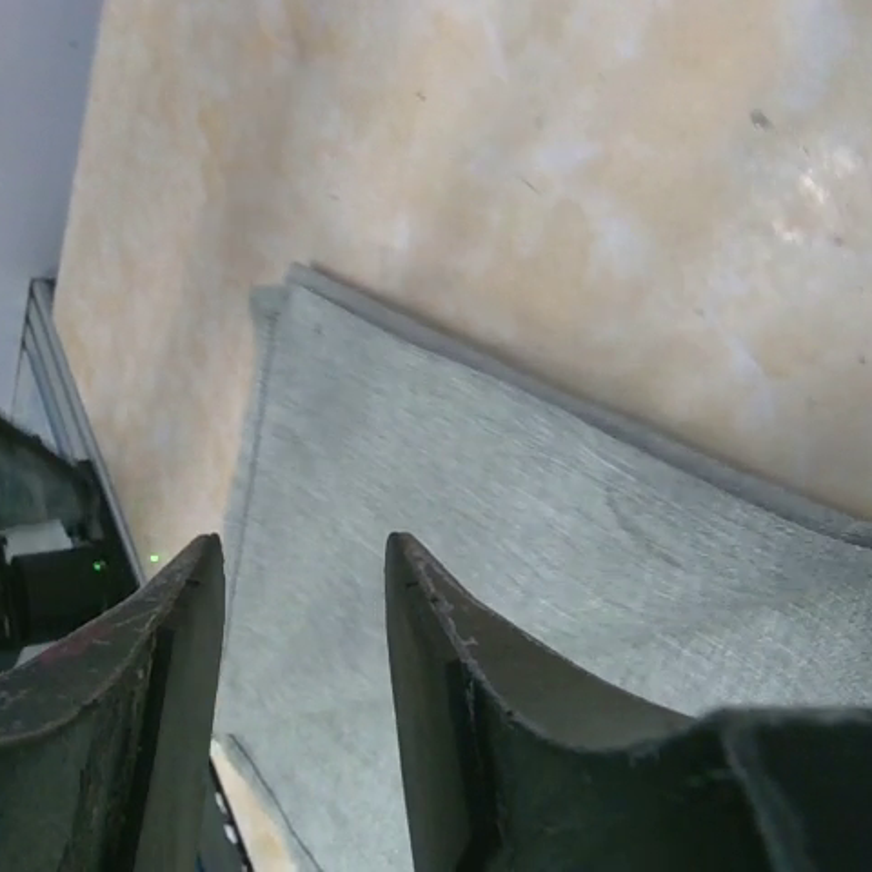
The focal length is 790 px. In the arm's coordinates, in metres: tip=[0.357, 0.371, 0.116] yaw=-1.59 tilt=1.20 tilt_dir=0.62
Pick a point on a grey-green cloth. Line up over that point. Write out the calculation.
Grey-green cloth: at (729, 598)
Spot straight below the gripper: (620, 516)
Error right in the picture ~ 0.028 m
Error up in the picture ~ -0.016 m
Picture right, in the arm's axes = (cos(yaw), sin(yaw)) = (cos(-1.59), sin(-1.59)) = (-0.019, -1.000)
Picture up, in the arm's axes = (-sin(yaw), cos(yaw)) = (1.000, -0.019)
Move = error right * picture right + error up * picture up = 0.028 * (-0.019, -1.000) + (-0.016) * (1.000, -0.019) = (-0.017, -0.028) m
Goal = tip + move = (0.357, 0.371) + (-0.017, -0.028) = (0.340, 0.343) m
Length of the move = sqrt((-0.017)**2 + (-0.028)**2) = 0.033 m
Lined up to begin with (within 0.02 m)? 0.033 >= 0.02, so no
